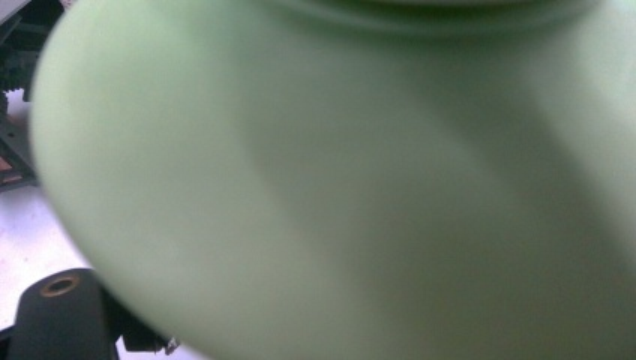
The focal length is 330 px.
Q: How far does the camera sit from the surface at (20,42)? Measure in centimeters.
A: around 20.9 cm
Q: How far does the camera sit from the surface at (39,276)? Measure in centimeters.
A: around 20.4 cm
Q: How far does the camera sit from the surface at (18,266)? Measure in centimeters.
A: around 20.7 cm
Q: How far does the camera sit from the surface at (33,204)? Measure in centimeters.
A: around 23.0 cm
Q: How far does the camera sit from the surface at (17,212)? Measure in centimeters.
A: around 22.7 cm
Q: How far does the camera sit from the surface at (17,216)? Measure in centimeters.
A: around 22.5 cm
